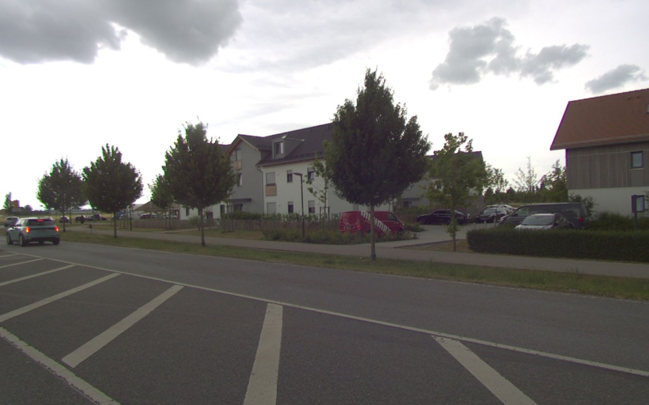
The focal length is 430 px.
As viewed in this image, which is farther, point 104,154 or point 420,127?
point 104,154

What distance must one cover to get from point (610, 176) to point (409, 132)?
842 inches

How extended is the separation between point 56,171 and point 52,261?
30439 mm

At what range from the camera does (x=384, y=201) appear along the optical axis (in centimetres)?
1594

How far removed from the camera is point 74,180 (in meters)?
40.4

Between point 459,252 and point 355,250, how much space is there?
5.20m

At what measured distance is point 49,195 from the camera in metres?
39.0

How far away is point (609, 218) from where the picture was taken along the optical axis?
27586 millimetres

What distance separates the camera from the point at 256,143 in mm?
43842

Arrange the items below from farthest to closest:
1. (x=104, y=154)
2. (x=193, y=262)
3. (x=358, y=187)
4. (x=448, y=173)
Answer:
1. (x=104, y=154)
2. (x=448, y=173)
3. (x=358, y=187)
4. (x=193, y=262)

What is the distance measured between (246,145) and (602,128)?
1210 inches

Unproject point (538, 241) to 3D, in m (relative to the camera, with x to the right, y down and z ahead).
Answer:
(8.67, 1.54, 17.42)

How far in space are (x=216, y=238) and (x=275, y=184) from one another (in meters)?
10.7

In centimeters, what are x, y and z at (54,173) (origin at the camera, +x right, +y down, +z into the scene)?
(-2528, -265, 3947)

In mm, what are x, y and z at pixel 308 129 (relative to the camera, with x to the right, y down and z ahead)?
(-1656, -7422, 44799)

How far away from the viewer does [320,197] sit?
37220mm

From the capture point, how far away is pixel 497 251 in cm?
1862

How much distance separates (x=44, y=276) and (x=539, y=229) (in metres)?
17.5

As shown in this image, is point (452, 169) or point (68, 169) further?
point (68, 169)

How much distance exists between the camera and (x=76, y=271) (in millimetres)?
11448

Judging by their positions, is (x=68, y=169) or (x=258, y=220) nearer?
(x=258, y=220)

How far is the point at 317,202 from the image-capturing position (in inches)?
1473

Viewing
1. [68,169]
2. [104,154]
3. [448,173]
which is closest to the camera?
[448,173]
